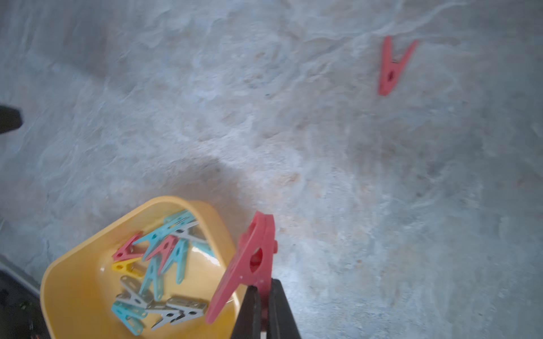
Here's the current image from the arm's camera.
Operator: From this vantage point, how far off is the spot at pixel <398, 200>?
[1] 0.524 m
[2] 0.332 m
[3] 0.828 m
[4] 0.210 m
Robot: [4] 0.210 m
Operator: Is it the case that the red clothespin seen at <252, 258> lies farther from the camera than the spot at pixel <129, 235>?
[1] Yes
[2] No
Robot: [2] No
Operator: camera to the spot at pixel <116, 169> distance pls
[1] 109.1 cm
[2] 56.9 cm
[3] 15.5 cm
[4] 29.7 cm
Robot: [4] 29.7 cm
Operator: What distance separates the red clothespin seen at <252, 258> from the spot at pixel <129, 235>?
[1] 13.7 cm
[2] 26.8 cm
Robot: [2] 26.8 cm
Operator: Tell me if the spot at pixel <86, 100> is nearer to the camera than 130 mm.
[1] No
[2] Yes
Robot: [1] No
